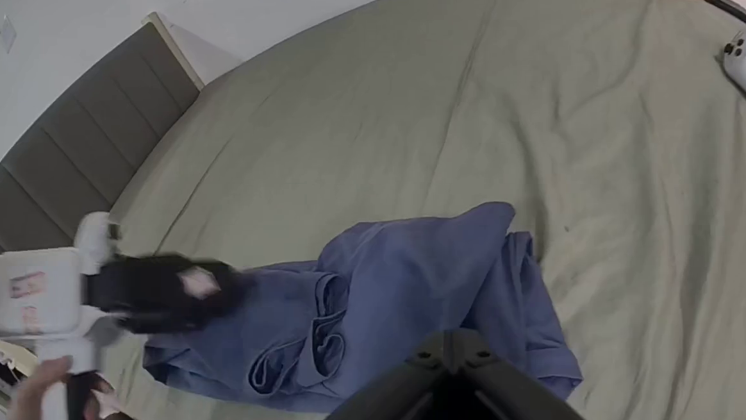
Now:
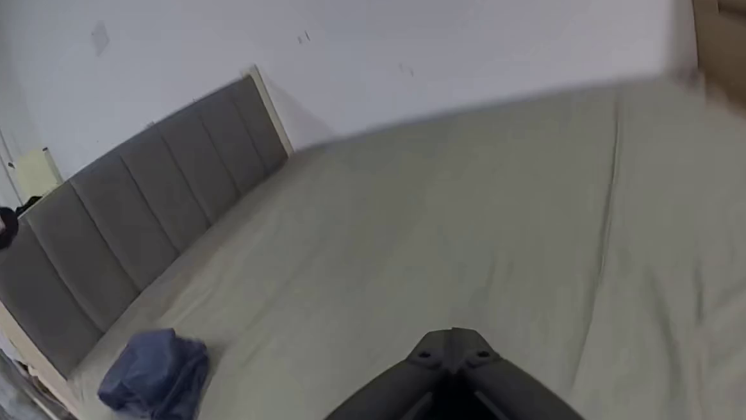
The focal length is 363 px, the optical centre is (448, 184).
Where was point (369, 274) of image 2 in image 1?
[262, 156]
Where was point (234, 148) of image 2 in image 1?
[145, 94]
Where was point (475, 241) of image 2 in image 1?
[353, 104]
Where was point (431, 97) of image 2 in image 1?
[323, 3]
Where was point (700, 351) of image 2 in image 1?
[555, 146]
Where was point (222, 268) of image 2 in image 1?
[146, 200]
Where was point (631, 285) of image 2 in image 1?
[488, 105]
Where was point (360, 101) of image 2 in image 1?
[257, 22]
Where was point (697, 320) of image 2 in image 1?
[553, 122]
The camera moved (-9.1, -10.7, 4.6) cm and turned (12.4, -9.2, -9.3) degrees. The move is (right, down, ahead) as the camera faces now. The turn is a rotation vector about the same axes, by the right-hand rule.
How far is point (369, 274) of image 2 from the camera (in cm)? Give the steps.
Match in image 1: (262, 156)
Lens distortion: too large to triangulate
Depth ~ 56.1 cm
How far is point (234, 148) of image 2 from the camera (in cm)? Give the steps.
Match in image 1: (145, 94)
Lens distortion: too large to triangulate
Depth ~ 110.9 cm
